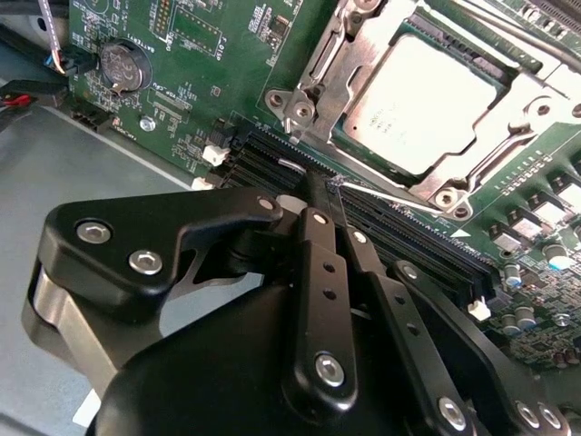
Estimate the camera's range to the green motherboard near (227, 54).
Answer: about 0.145 metres
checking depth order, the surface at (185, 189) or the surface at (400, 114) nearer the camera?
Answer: the surface at (400, 114)
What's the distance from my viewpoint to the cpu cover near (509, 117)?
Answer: about 0.122 metres
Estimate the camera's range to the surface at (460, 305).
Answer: about 0.176 metres
